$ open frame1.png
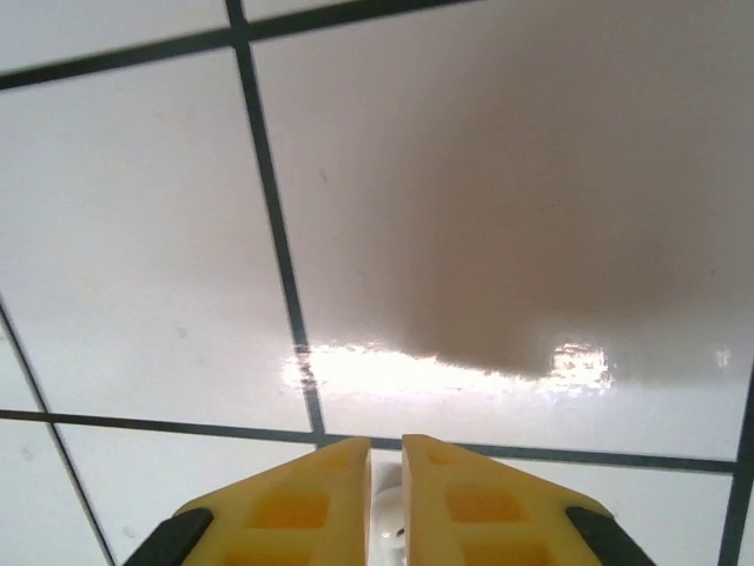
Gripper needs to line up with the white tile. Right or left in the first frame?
right
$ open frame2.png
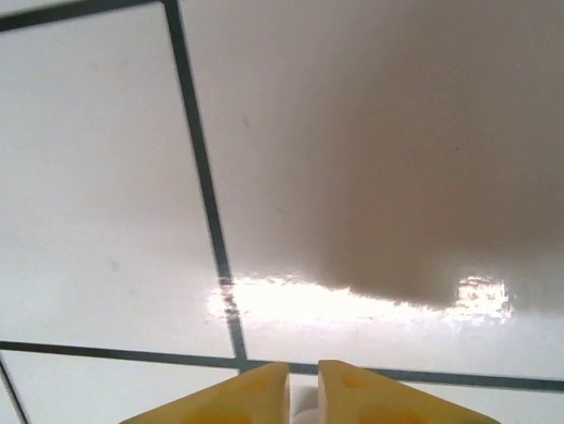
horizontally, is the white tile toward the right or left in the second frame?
right
